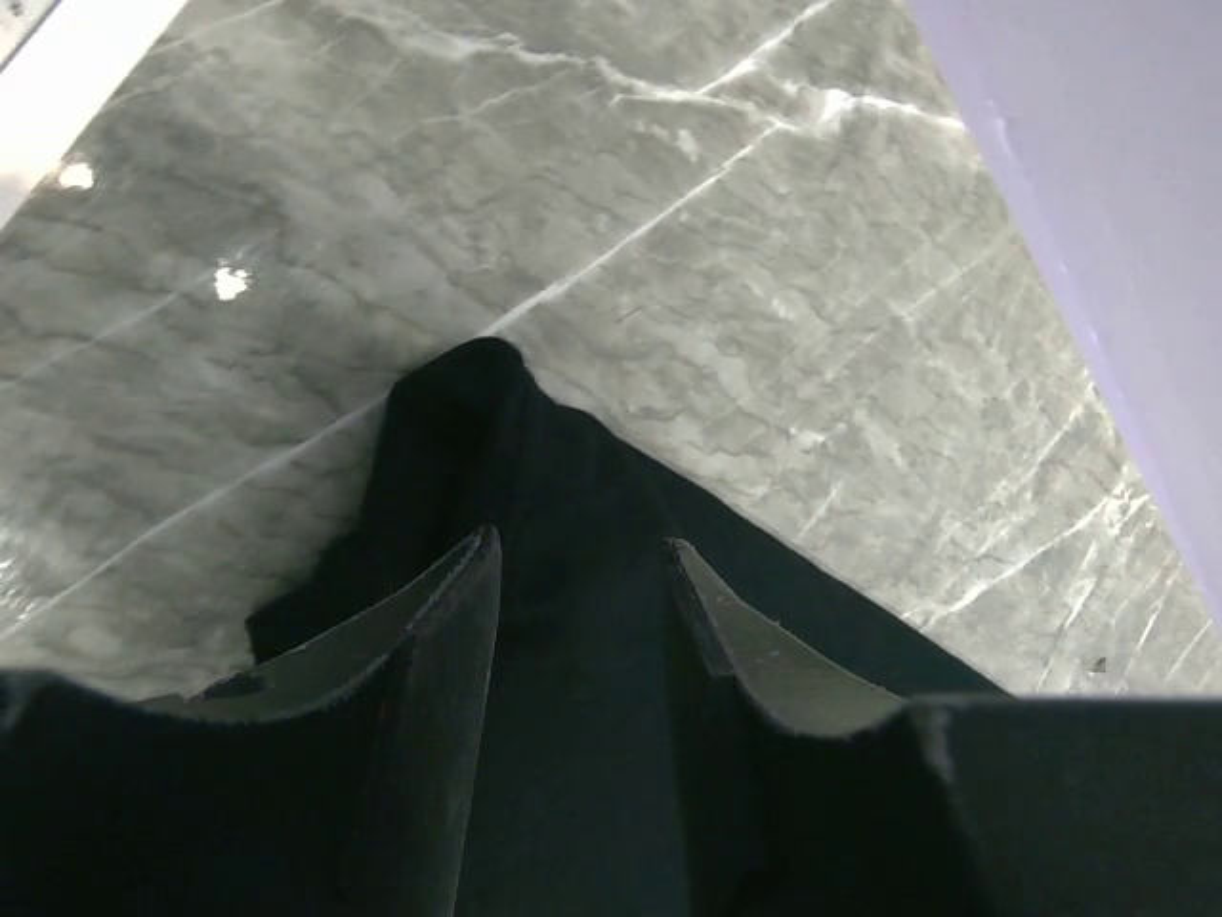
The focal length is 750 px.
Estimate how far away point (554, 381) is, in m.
0.201
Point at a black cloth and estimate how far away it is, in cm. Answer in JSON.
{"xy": [575, 810], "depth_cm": 24.0}
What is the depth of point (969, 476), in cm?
31.3
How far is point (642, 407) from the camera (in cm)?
21.8
